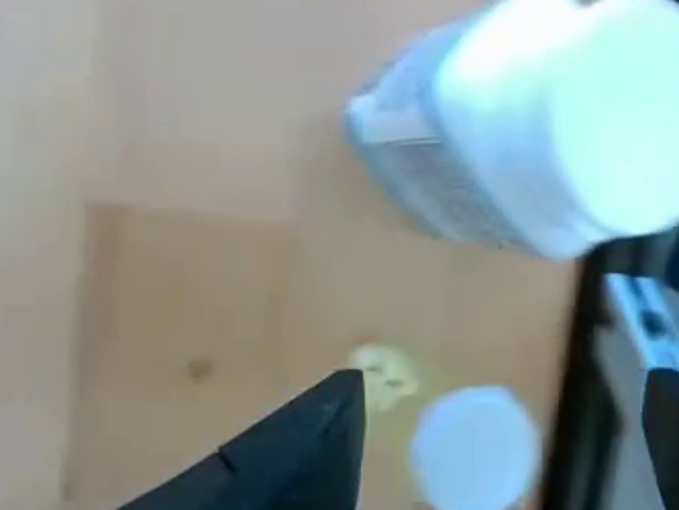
the large white bottle at (561,119) forward distance from tips along the tool axis (cm):
1.0
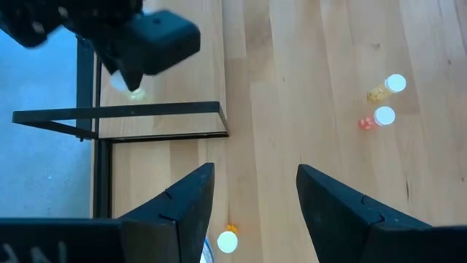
the white-capped orange bottle forward distance from tips along the tool axis (cm):
15.7
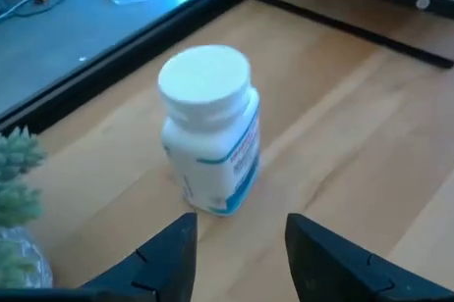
the larger white medicine bottle forward distance from tips along the tool axis (cm):
3.8
